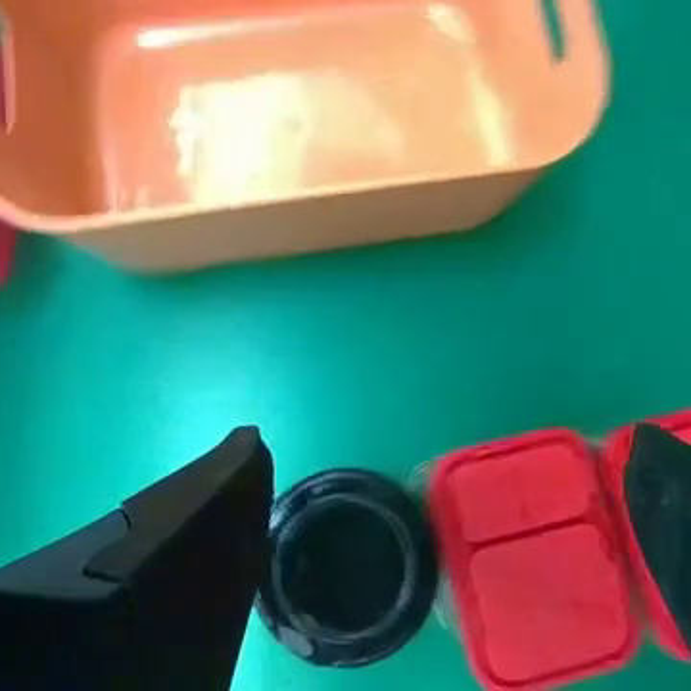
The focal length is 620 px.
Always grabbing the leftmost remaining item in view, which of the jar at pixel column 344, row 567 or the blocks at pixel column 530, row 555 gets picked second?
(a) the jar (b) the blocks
(b) the blocks

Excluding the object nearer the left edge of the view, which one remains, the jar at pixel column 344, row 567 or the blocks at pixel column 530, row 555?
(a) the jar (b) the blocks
(b) the blocks

